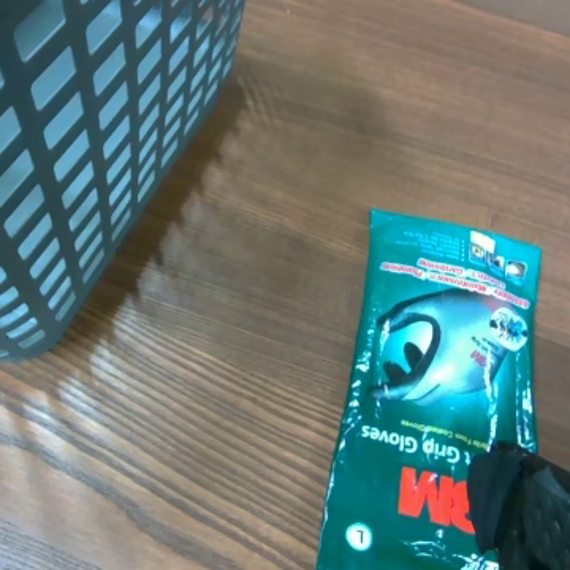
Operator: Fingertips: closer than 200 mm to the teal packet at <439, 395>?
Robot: no
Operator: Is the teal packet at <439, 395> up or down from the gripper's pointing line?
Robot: down
